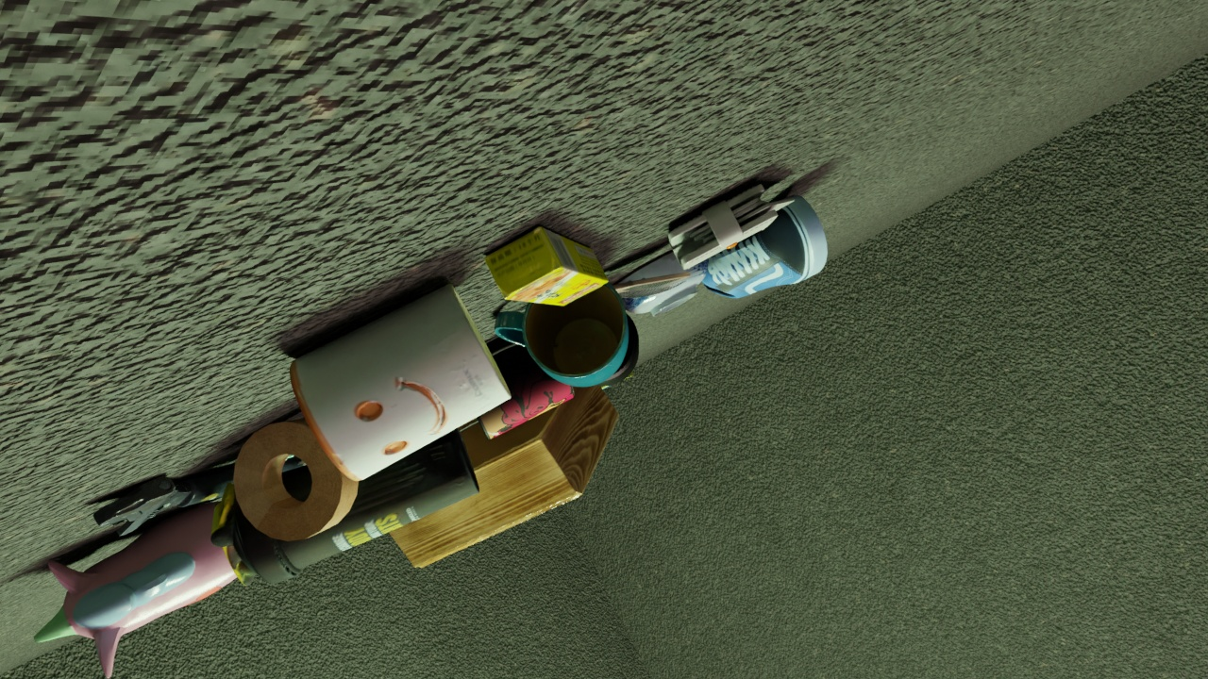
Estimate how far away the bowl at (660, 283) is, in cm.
90.0
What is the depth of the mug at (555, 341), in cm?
71.9
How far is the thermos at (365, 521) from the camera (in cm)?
76.0
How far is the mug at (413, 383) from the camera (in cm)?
52.2
